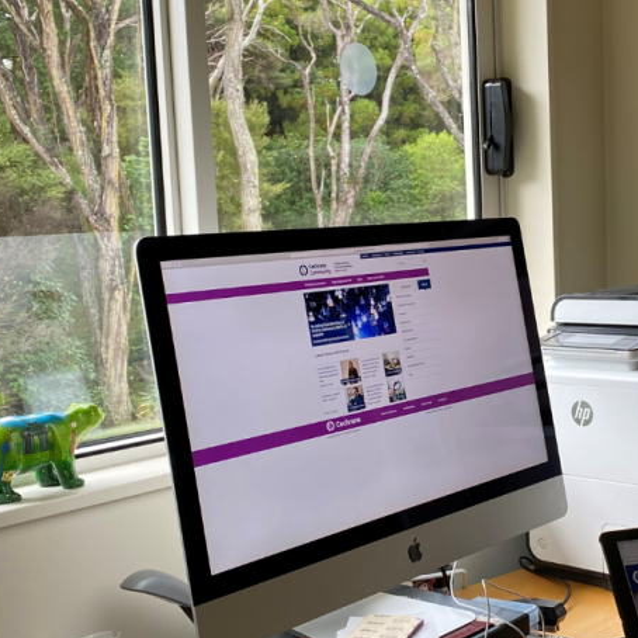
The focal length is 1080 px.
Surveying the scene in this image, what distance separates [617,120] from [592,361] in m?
0.64

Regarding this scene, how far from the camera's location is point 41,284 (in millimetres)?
1381

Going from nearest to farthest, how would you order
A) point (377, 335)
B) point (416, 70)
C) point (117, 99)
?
point (377, 335), point (117, 99), point (416, 70)

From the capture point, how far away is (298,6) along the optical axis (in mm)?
1661

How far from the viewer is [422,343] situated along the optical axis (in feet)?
4.12

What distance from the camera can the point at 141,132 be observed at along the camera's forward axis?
1482 mm

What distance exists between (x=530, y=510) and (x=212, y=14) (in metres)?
0.81

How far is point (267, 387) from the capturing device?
1.10 meters

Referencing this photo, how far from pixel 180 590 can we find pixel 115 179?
21.6 inches

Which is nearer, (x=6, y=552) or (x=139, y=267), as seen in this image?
(x=139, y=267)

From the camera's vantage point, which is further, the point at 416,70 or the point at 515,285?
the point at 416,70

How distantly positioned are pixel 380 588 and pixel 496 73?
44.3 inches

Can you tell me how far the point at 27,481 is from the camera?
134cm

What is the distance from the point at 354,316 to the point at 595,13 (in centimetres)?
109

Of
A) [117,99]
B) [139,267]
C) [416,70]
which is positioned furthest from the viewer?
[416,70]

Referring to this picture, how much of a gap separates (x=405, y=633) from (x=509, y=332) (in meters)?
0.40

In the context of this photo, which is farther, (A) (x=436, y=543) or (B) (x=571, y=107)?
(B) (x=571, y=107)

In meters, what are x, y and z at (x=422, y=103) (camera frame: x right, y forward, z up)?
(0.18, 1.86, 0.37)

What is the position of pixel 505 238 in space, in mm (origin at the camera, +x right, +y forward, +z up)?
(242, 1389, 105)

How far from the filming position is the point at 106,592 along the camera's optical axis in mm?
1327

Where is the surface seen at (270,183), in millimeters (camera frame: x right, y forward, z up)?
(-71, 1617, 201)

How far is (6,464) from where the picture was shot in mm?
1249

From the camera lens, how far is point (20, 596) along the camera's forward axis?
1.25 m
